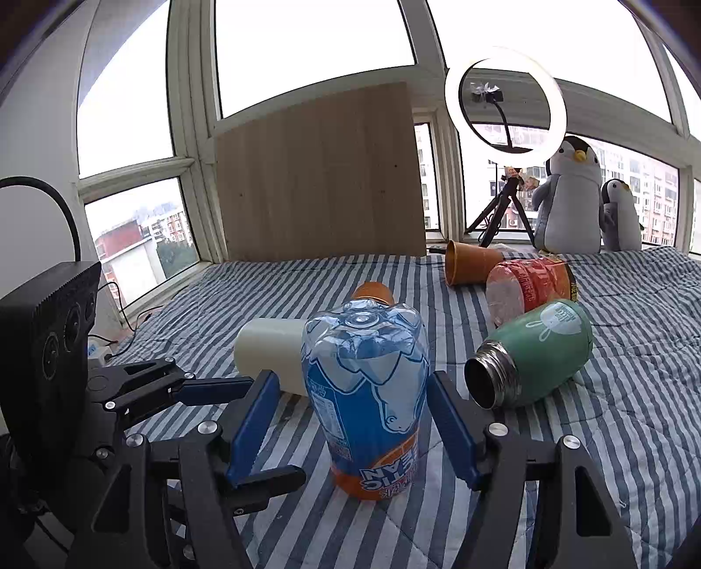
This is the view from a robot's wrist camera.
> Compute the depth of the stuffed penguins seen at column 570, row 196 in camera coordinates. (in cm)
41.1 centimeters.
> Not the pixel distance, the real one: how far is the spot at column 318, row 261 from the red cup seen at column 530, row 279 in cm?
44.6 centimeters.
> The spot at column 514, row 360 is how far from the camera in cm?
17.3 centimeters.
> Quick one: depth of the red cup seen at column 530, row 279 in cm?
24.1 centimeters.
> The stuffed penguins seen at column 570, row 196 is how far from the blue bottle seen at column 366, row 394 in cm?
62.1 centimeters.
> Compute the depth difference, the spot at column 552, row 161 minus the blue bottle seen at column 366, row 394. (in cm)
31.1 centimeters.
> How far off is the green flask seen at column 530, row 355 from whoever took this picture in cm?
16.9 centimeters.
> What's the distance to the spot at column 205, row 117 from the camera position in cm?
60.6 centimeters.
